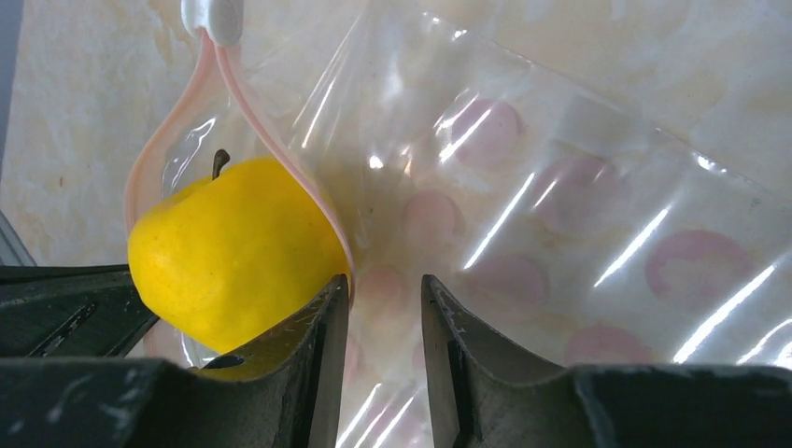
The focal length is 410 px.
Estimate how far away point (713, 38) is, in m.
0.114
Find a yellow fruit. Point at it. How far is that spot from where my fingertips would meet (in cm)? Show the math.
Where the fingertips would meet: at (385, 282), depth: about 14.9 cm
Yellow fruit: at (237, 252), depth: about 13.2 cm
Ahead = object depth - fingertip depth = 13.2 - 14.9 = -1.7 cm
Right of the fingertips: about -4.8 cm
Down from the fingertips: about -1.2 cm
Total distance = sqrt(ahead^2 + right^2 + down^2) = sqrt((-1.7)^2 + (-4.8)^2 + (-1.2)^2) = 5.2 cm
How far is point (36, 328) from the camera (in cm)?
15.6
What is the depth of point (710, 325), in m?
0.119
